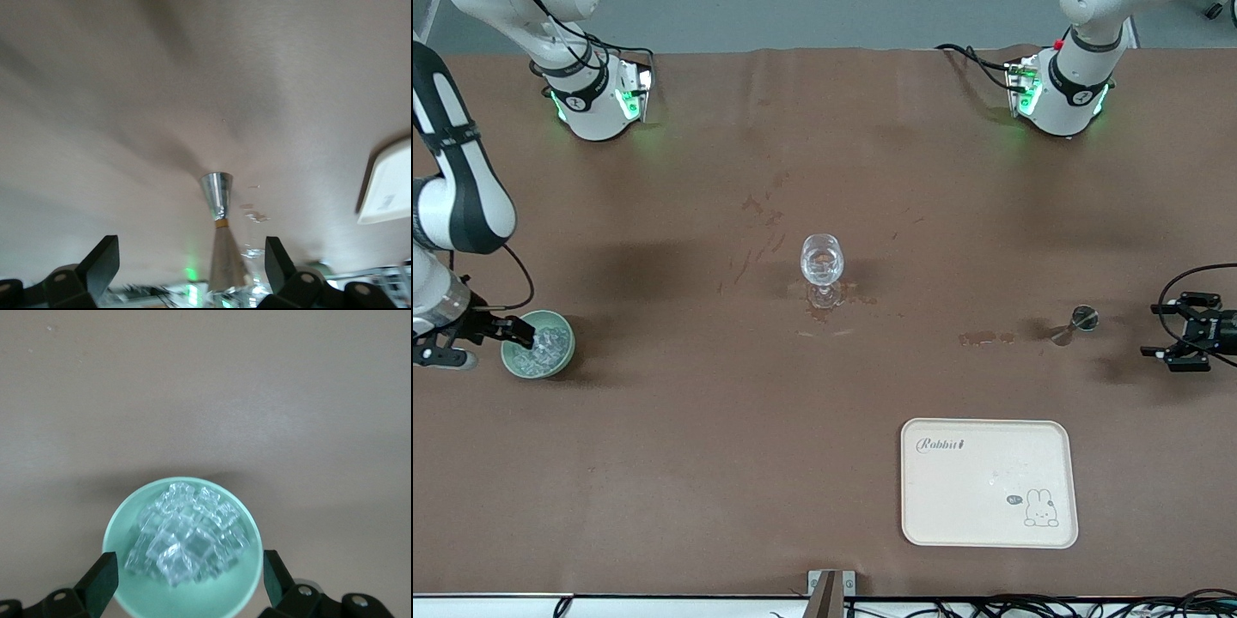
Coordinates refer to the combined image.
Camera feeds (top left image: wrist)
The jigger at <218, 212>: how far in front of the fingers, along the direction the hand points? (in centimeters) Approximately 10.4 cm
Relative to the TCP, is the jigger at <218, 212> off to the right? Yep
